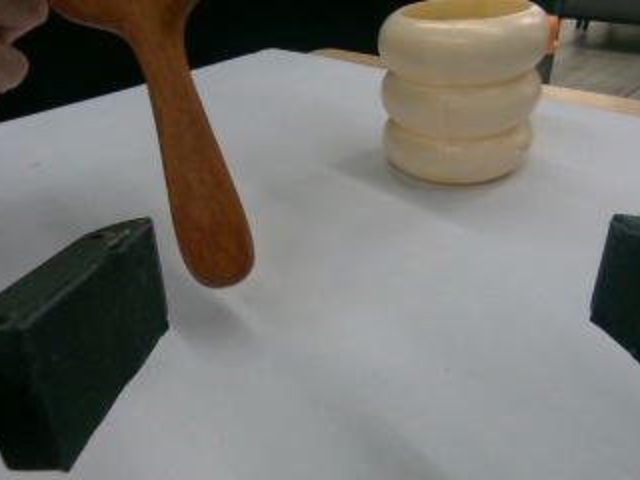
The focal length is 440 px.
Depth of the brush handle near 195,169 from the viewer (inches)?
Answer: Maybe 6.7 in.
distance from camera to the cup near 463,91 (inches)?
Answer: Close to 9.7 in.
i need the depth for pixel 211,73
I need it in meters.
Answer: Roughly 0.575 m from the viewpoint.
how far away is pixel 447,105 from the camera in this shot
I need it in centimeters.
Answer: Estimated at 24.9 cm.
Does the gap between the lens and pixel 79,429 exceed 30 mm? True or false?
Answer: True
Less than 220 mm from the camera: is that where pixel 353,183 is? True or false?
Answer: False
